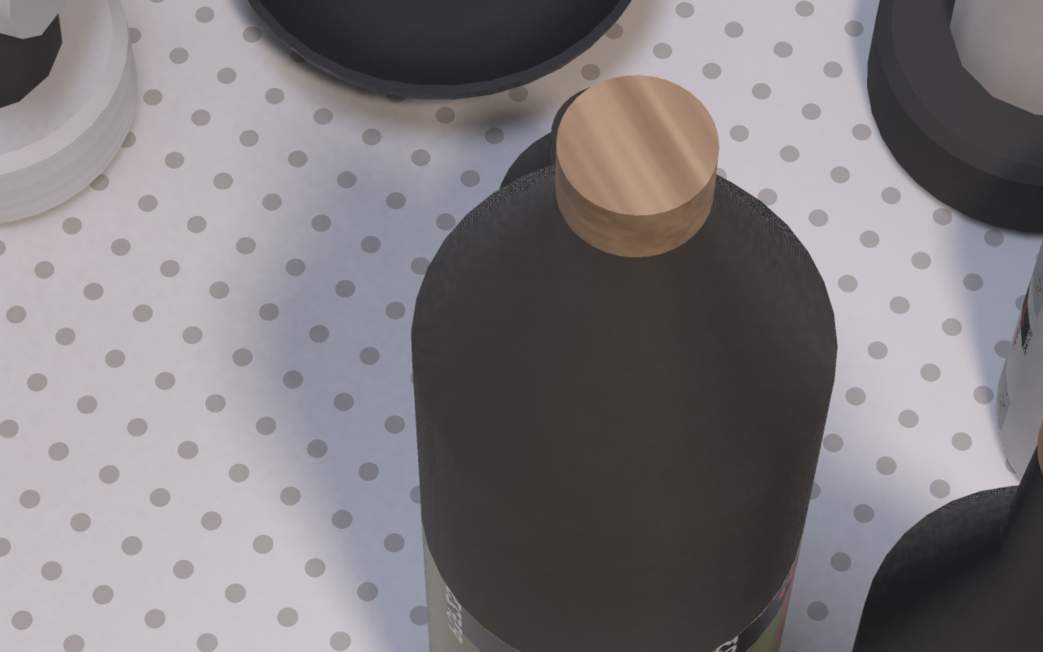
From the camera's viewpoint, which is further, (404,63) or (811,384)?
(404,63)

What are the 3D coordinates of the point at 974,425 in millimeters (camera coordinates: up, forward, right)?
(-28, 897, 129)

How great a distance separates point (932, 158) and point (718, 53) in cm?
8.1

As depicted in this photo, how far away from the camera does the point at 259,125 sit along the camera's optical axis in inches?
37.10

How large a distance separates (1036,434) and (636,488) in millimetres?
265

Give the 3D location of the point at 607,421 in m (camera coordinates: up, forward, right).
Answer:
(-0.019, 0.613, 0.017)

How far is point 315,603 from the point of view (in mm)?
872

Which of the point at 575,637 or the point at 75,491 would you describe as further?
the point at 75,491

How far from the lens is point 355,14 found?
3.136 feet

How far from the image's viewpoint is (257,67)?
952 millimetres

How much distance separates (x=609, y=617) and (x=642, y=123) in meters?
0.132

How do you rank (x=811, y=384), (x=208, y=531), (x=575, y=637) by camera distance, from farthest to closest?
(x=208, y=531) → (x=575, y=637) → (x=811, y=384)

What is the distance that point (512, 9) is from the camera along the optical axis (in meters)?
0.957

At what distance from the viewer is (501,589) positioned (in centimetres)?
67.5

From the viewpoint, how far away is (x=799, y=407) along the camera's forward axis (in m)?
0.633

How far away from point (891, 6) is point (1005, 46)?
0.163ft

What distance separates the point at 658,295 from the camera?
59.6 cm
